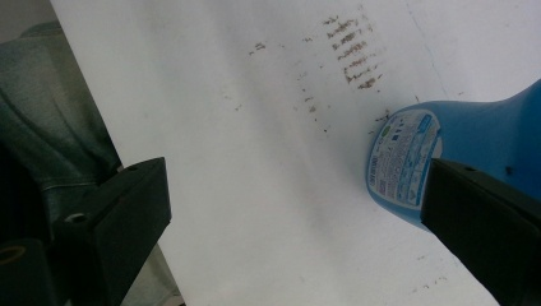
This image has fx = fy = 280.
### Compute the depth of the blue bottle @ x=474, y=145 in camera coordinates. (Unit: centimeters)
13.0 cm

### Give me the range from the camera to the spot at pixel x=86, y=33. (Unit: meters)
0.253 m

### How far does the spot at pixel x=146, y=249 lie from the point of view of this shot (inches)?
3.1 in

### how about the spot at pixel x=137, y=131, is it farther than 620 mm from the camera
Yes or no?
No

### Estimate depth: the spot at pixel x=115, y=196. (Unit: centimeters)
7.0 cm

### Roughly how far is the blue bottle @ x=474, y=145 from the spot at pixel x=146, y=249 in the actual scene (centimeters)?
14.5 cm

